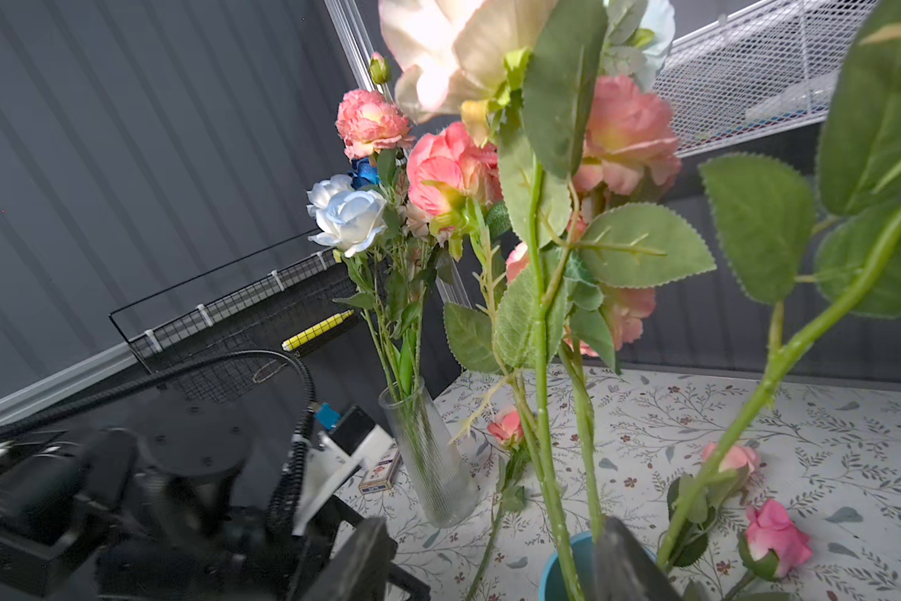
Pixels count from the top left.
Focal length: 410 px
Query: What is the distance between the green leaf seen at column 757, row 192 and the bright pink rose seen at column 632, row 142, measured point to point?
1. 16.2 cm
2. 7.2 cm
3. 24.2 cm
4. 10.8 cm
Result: 2. 7.2 cm
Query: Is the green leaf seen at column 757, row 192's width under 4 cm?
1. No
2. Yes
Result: 2. Yes
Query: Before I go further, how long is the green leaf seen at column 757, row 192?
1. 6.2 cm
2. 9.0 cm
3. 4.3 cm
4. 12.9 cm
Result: 3. 4.3 cm
